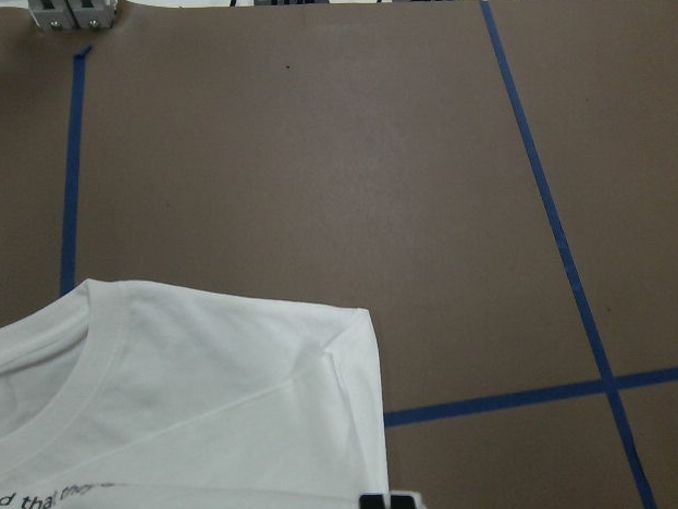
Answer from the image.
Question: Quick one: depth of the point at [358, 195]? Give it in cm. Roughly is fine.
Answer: 43cm

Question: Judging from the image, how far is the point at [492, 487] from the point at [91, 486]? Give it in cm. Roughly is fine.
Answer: 26cm

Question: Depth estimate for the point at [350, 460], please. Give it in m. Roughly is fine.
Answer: 0.34m

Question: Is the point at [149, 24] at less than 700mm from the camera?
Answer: Yes

